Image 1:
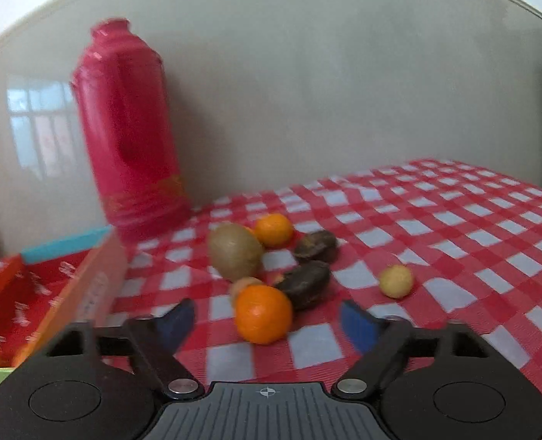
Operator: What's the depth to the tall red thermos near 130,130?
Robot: 34.5 cm
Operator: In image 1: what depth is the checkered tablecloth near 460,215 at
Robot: 30.8 cm
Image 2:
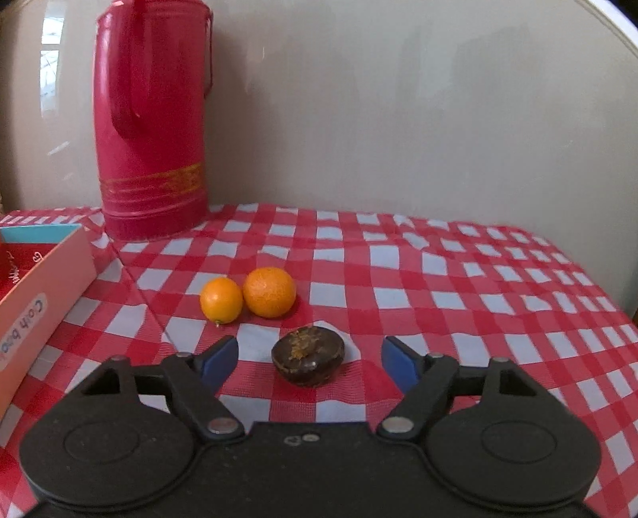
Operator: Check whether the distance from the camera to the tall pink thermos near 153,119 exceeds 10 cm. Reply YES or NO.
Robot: YES
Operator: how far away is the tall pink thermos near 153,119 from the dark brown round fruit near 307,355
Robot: 28.0 cm
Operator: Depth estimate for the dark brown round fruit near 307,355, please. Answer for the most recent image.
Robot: 16.2 cm
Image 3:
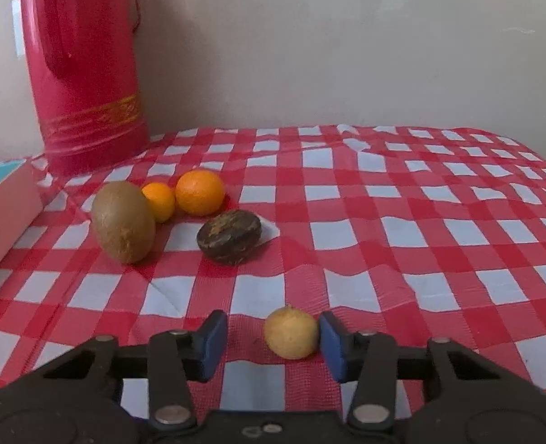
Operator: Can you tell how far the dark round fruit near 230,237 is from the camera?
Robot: 20.3 cm
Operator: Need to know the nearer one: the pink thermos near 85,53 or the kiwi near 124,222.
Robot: The kiwi
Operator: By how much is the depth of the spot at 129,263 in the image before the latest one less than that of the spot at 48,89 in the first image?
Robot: 15.5 cm
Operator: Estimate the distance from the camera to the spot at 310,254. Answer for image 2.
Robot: 29.7 cm
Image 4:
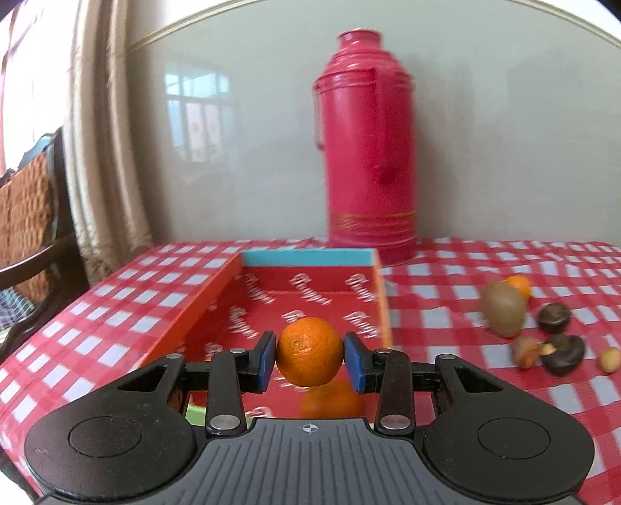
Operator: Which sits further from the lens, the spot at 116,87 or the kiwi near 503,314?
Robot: The spot at 116,87
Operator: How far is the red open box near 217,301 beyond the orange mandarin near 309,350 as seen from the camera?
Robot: 16.8 cm
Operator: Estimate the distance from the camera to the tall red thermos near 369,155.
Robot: 36.0 cm
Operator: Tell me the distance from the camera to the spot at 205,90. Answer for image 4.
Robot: 51.2 cm
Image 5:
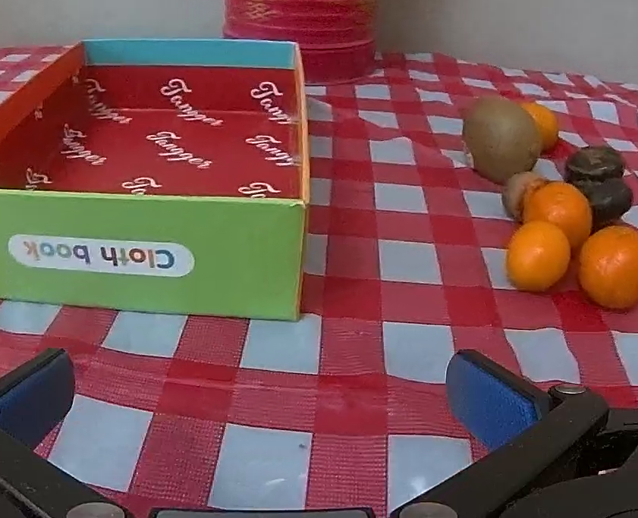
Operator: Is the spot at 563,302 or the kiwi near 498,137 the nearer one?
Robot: The spot at 563,302
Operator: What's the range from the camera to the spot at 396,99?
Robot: 47.5 cm
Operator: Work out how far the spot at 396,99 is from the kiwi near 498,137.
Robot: 16.0 cm
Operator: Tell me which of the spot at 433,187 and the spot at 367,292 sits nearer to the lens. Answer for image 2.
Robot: The spot at 367,292
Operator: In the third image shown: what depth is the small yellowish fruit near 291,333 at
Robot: 14.4 cm
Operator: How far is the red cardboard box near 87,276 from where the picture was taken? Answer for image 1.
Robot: 20.8 cm
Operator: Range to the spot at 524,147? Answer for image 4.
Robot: 41.6 cm
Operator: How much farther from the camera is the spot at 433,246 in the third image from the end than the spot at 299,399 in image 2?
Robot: 6.3 cm
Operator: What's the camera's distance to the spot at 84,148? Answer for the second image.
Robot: 38.7 cm
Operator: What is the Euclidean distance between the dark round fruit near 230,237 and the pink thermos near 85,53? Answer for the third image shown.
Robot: 28.8 cm
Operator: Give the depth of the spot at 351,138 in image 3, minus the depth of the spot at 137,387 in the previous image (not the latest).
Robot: 33.2 cm
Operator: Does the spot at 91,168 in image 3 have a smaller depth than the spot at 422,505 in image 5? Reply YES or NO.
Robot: NO
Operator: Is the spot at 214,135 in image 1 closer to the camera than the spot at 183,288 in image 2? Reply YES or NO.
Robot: NO
